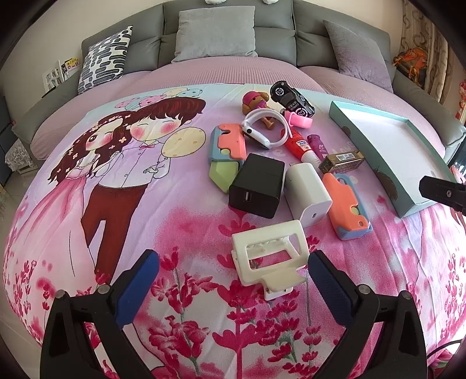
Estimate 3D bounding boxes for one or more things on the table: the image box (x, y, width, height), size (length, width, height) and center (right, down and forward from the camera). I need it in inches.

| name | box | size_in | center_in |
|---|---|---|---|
| white plastic hair clip | [232, 220, 77, 81] | [2.0, 1.8, 1.1] | [1.1, 2.0, 4.5] |
| black power adapter | [229, 153, 56, 66] | [2.0, 1.6, 1.0] | [1.0, -0.2, 6.3] |

